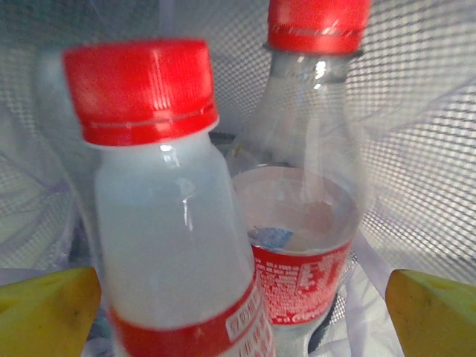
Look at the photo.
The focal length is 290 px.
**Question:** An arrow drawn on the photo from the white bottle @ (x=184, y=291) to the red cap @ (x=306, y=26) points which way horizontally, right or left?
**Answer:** right

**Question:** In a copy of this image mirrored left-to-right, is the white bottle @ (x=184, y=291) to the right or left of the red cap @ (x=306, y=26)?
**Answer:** right

